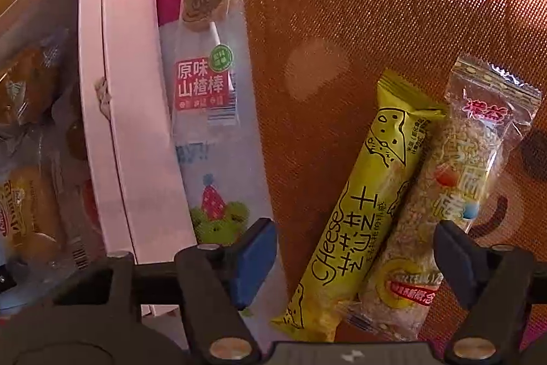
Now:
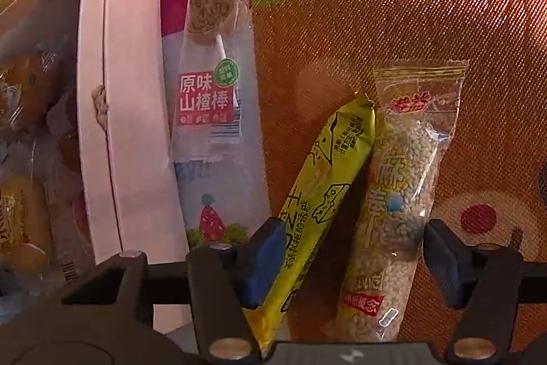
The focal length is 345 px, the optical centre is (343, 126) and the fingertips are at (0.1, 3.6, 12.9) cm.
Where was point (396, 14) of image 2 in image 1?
out of view
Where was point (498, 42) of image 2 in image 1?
[480, 20]
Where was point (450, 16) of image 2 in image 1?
out of view
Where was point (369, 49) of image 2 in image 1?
[357, 29]
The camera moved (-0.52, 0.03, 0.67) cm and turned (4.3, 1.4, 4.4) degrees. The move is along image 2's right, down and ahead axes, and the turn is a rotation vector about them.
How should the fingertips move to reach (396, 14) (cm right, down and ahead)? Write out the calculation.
Match in image 1: out of view, so can't triangulate
Depth ≈ 15.8 cm
Right of the camera ≈ 2.5 cm
Down from the camera ≈ -5.4 cm
Offset = (right, down, depth) - fingertips = (2.5, -5.4, 15.8) - (0.1, 3.6, 12.9) = (2.4, -9.0, 2.9) cm
Would the fingertips close on that exact spot? no
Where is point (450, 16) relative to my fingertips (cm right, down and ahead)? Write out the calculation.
Match in image 1: out of view, so can't triangulate
Depth ≈ 15.3 cm
Right of the camera ≈ 5.1 cm
Down from the camera ≈ -5.2 cm
Offset = (right, down, depth) - fingertips = (5.1, -5.2, 15.3) - (0.1, 3.6, 12.9) = (5.0, -8.8, 2.4) cm
Would the fingertips close on that exact spot? no
